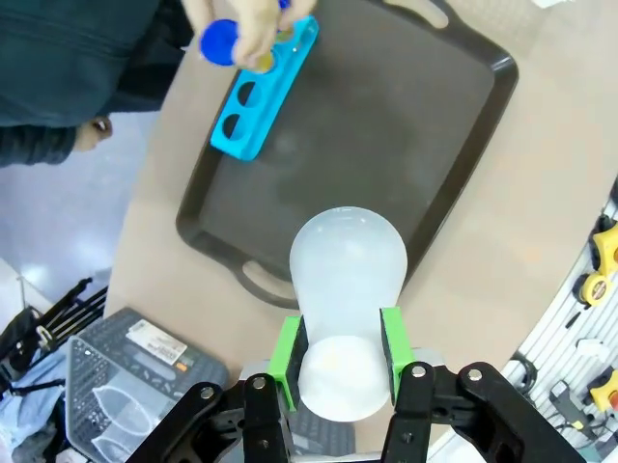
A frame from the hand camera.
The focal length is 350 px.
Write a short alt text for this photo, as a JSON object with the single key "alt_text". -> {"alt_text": "Wrist-camera view of a gripper at a beige table with a large dark tray, while a person's hand reaches for a blue holder with round holes."}
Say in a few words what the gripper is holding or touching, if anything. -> A translucent white container
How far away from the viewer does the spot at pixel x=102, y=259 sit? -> Looks like 1.537 metres.
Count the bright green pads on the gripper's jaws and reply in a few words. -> Two green pads
